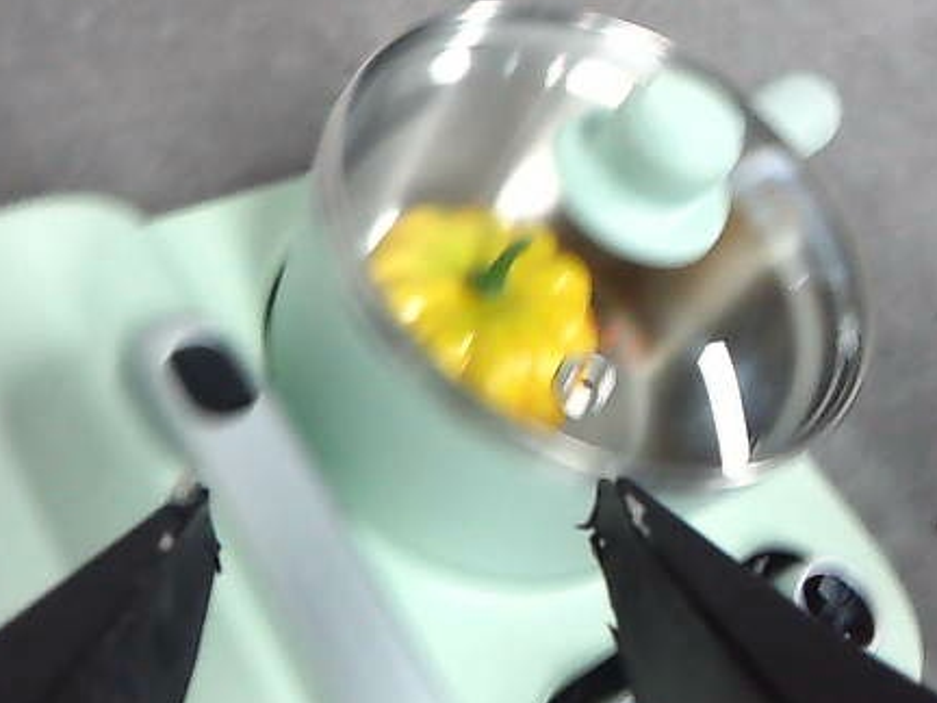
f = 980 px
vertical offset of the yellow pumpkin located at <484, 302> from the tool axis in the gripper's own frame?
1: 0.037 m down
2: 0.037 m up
1
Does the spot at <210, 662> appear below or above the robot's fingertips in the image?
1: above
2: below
2
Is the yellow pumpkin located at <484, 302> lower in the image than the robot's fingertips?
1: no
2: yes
1
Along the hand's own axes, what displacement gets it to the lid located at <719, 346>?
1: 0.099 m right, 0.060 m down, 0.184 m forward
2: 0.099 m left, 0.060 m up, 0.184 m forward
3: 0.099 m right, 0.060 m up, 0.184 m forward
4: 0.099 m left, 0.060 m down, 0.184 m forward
1
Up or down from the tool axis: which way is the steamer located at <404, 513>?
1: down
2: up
1
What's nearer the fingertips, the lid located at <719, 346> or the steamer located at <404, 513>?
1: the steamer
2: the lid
1
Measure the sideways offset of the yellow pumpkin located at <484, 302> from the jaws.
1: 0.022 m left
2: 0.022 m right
2
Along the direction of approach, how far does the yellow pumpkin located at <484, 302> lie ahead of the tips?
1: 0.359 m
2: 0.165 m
2
